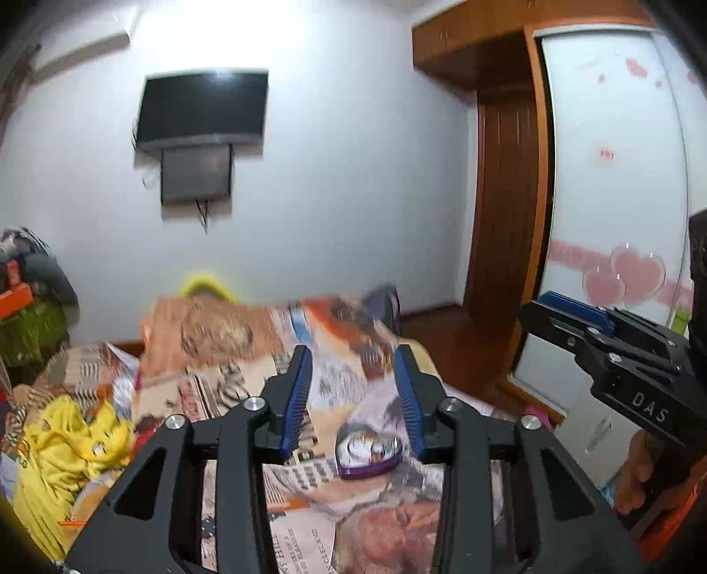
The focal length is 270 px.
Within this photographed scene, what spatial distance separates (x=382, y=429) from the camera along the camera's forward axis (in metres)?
0.416

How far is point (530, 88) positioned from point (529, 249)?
1.282 m

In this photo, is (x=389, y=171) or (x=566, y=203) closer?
(x=566, y=203)

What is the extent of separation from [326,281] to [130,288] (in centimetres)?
125.2

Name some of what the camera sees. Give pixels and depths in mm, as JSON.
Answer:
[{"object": "heart-shaped box", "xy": [370, 454], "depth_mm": 337}]

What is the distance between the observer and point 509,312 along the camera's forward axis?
6.160ft

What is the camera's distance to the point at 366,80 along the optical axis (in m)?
1.451

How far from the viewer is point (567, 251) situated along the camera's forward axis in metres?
0.957

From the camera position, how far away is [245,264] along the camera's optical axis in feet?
4.863

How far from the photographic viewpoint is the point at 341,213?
166.9 centimetres

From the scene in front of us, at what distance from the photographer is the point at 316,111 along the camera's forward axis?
1391 millimetres

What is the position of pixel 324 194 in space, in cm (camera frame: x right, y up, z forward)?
(-18.0, 55.0, 158.4)

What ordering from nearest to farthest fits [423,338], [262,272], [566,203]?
[566,203] < [262,272] < [423,338]

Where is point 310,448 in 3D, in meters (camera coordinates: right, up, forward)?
(-0.070, -0.263, 0.374)

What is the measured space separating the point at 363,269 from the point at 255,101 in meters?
1.280

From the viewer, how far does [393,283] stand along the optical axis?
2023mm

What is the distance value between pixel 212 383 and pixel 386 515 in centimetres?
46.5

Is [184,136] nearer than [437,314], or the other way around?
[184,136]
